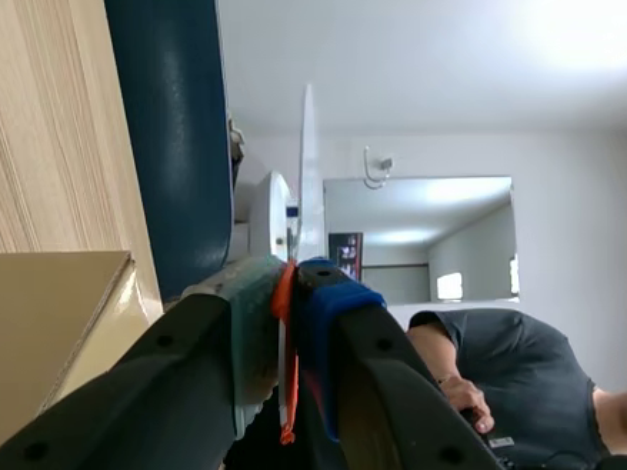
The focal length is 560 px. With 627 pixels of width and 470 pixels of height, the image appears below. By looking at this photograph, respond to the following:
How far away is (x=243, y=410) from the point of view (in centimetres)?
10.9

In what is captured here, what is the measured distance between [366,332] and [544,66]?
7.540 feet

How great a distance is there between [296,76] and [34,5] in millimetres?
1924

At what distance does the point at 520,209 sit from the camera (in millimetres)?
2712

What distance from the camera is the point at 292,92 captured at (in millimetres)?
2364

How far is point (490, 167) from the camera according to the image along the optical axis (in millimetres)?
2742

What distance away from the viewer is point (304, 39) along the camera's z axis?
1954 millimetres

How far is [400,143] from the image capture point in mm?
2779

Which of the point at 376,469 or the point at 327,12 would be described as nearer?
the point at 376,469

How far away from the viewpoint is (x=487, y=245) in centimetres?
291.2

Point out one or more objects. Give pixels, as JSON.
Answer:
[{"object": "paddle", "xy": [307, 152]}]

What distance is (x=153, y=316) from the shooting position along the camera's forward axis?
0.57m

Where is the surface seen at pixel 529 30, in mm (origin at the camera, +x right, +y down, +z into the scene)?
(725, -686, 1866)

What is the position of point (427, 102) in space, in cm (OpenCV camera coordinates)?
(49.6, -57.3, 242.7)

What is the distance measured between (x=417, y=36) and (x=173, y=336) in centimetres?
199.4

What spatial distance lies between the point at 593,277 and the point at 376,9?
1.72 m

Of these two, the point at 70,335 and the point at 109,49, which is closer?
the point at 70,335

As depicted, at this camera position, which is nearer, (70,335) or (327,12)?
(70,335)
